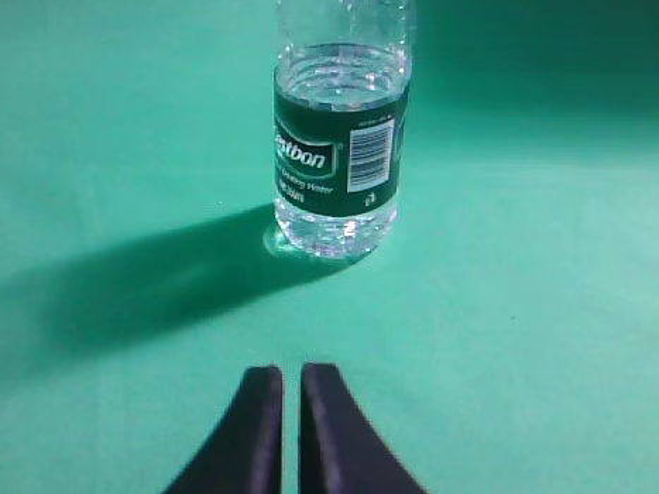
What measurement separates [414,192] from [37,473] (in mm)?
235

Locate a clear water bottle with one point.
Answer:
[337,133]

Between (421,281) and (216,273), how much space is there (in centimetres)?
9.8

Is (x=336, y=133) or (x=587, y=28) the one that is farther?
(x=587, y=28)

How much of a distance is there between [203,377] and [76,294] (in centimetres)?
8.1

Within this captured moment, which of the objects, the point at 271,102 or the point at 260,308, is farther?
the point at 271,102

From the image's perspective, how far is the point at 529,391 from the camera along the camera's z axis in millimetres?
288

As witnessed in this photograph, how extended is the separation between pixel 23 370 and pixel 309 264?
13.7cm

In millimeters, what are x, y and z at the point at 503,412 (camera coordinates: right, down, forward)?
(68, 65, 280)

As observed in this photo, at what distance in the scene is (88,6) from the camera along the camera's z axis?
1.885 ft

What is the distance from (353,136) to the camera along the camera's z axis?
28.3 centimetres

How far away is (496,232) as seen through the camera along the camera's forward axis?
36.3cm

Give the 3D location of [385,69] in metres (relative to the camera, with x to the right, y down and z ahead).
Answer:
(0.022, -0.069, 0.273)

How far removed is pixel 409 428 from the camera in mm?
272

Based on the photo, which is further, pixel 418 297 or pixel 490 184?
pixel 490 184

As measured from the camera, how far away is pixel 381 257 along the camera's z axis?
34.5 cm

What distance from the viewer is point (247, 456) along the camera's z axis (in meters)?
0.09

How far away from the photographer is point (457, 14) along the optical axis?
0.57 metres
